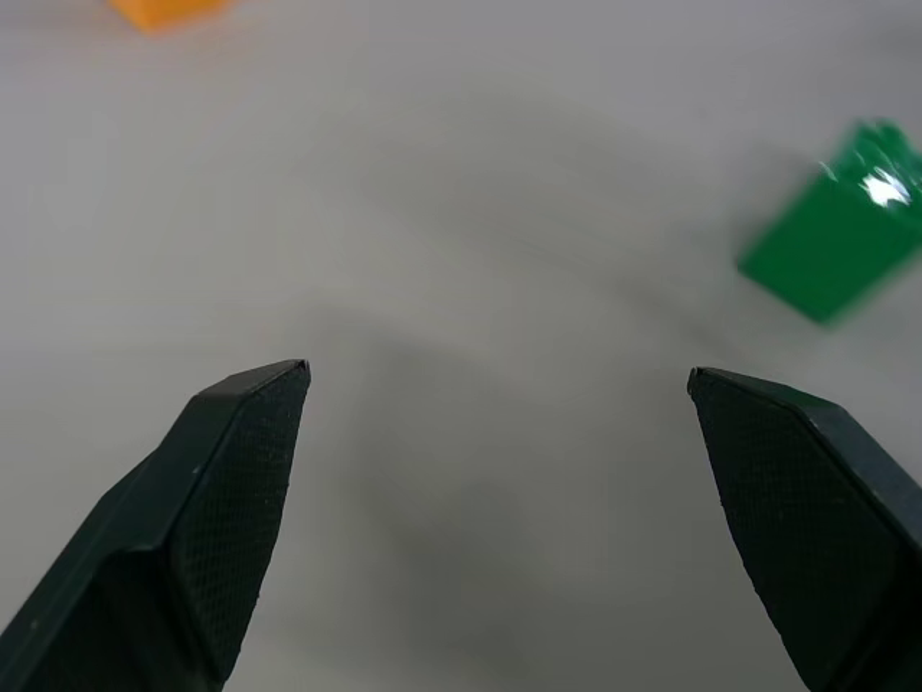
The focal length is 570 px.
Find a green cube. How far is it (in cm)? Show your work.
Pixel: (853, 227)
Endpoints: (806, 189), (895, 267)
Apparent size = √((895 − 806)² + (267 − 189)²) = 118 px
Real size ≈ 3.1 cm
Distance from the camera = focal length × real size ÷ apparent size = 570 × 3.1 ÷ 118 = 15.0 cm
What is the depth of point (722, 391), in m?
0.092
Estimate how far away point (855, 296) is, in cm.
15.9
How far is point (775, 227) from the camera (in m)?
0.165
